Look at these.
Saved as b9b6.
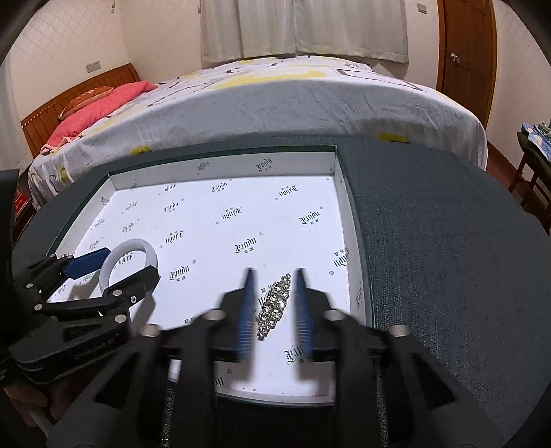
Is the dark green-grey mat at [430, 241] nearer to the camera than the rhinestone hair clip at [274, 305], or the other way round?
rhinestone hair clip
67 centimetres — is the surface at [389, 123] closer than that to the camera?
yes
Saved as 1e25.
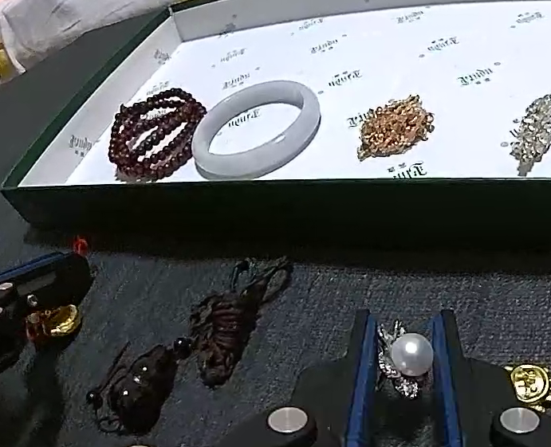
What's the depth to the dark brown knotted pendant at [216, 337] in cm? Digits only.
16.7
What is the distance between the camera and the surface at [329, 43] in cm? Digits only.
29.7
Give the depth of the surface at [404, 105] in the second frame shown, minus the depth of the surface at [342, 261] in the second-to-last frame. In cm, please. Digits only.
6.8
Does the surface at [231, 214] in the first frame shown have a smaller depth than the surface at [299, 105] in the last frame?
yes
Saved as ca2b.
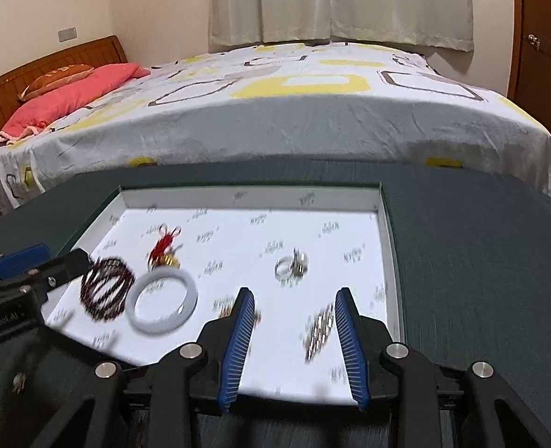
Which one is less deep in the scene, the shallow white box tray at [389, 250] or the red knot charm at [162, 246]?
shallow white box tray
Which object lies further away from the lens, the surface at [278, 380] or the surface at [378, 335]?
surface at [278, 380]
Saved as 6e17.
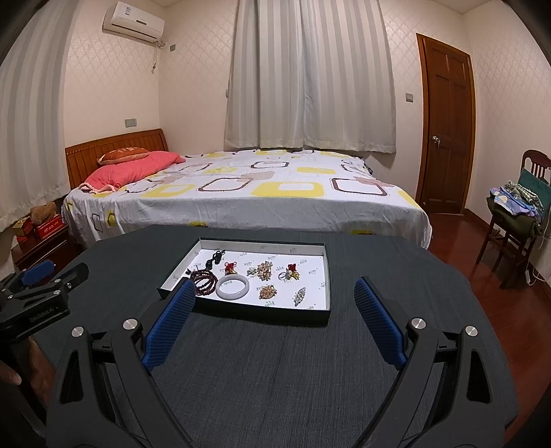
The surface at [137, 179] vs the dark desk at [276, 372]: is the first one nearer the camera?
no
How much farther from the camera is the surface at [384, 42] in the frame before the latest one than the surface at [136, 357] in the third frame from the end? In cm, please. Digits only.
119.4
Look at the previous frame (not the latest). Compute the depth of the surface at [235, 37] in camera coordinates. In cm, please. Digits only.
156.5
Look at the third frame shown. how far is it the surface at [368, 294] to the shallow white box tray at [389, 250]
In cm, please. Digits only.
4.0
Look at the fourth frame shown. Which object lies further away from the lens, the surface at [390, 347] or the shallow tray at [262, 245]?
shallow tray at [262, 245]
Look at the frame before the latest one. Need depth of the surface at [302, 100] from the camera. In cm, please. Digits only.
43.8
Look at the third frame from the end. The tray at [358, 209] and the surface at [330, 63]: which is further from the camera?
surface at [330, 63]
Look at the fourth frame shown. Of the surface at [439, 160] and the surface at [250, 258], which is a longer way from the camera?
surface at [439, 160]
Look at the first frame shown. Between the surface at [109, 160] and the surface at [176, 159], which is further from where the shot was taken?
surface at [109, 160]
